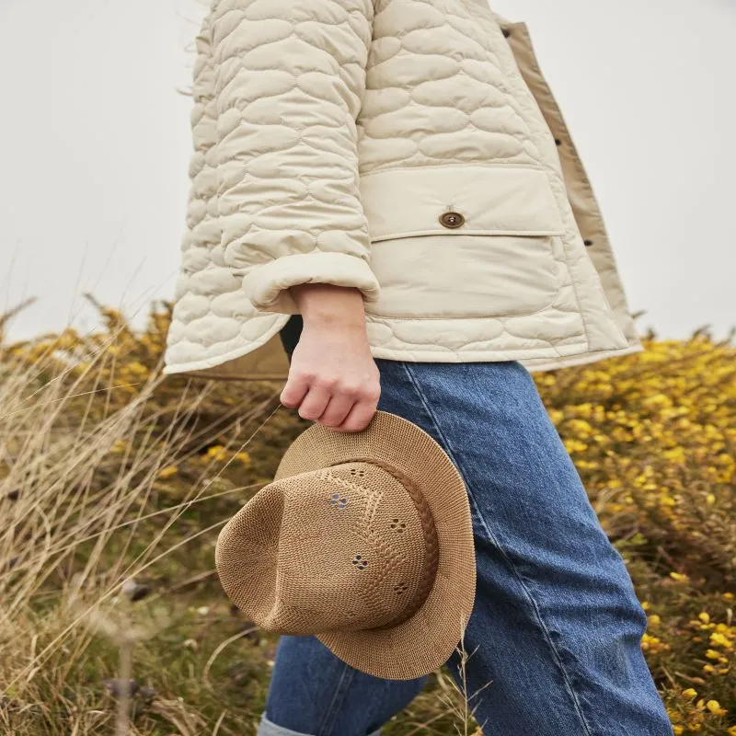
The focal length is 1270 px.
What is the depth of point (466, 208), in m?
1.309
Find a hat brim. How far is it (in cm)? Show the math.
Position in the image: (452, 538)
Opposite edges: (376, 411), (430, 671)
Size in pixels = √((430 − 376)² + (671 − 411)²) = 266 px
True size ≈ 27.2 cm
Distance from the camera = focal length × true size / size in pixels = 1270 × 27.2 / 266 = 129.9 cm
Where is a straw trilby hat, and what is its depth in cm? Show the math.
Position in the image: (359, 547)
Opposite edges: (265, 487), (465, 619)
Size in pixels = √((465 − 265)² + (619 − 487)²) = 240 px
True size ≈ 24.7 cm
Distance from the camera = focal length × true size / size in pixels = 1270 × 24.7 / 240 = 130.7 cm
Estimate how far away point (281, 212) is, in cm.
124.6
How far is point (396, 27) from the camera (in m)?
1.331
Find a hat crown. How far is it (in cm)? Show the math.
Position in the image: (345, 550)
Opposite edges: (316, 631), (378, 465)
Size in pixels = √((378 − 316)² + (631 − 465)²) = 177 px
True size ≈ 18.1 cm
Distance from the camera = focal length × true size / size in pixels = 1270 × 18.1 / 177 = 129.9 cm
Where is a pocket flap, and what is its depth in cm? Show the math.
Position in the image: (463, 199)
Opposite edges: (362, 201), (557, 202)
Size in pixels = √((557 − 362)² + (202 − 201)²) = 195 px
True size ≈ 20.3 cm
Distance from the camera = focal length × true size / size in pixels = 1270 × 20.3 / 195 = 132.2 cm
